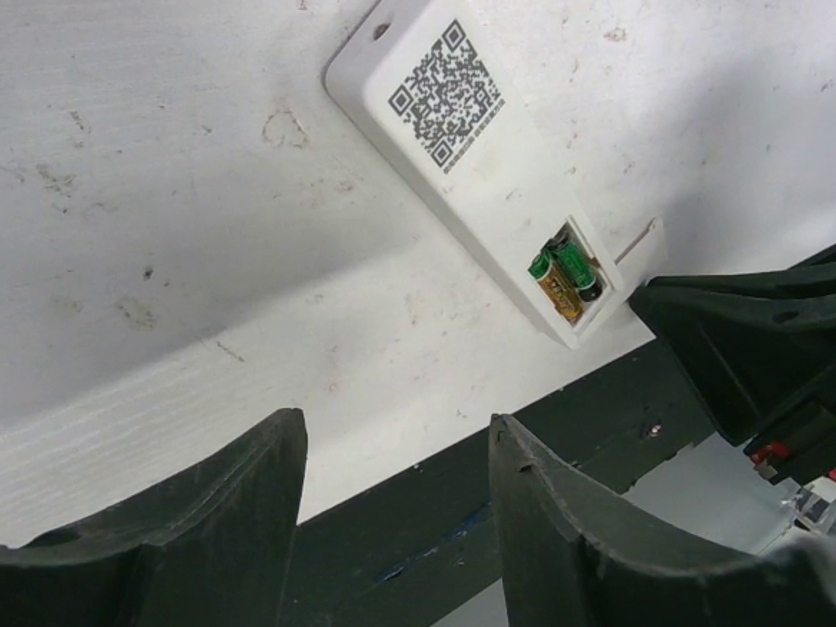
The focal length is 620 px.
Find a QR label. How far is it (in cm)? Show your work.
Location: (444, 100)
Endpoints: (416, 137), (480, 62)
Size in the image = √((480 - 416)² + (137 - 62)²) = 99 px
Physical size ≈ 2.5 cm
Depth = focal length · physical size / size in the image = 620 · 2.5 / 99 = 15.7 cm
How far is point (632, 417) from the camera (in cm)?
36.6
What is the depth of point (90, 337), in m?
0.152
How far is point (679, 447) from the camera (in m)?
0.440
